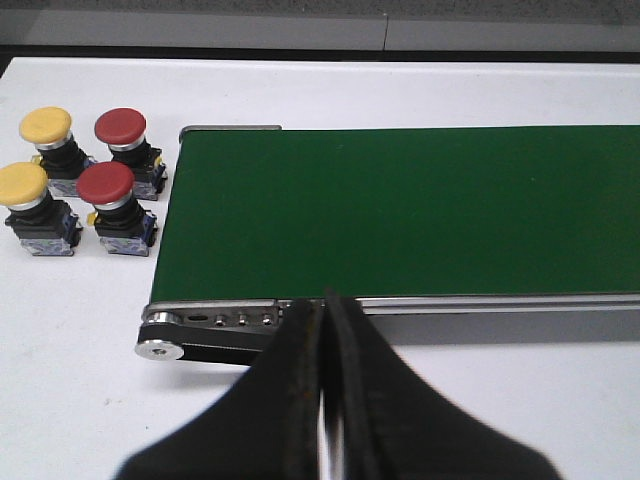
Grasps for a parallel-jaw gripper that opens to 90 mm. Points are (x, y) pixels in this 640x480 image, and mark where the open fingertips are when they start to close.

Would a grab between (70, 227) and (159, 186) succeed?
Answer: Yes

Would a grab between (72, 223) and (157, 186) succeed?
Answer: Yes

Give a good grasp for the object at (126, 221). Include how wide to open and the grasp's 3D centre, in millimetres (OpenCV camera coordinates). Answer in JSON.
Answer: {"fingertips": [[75, 222], [154, 188]], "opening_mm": 60, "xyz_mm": [-153, -10, 370]}

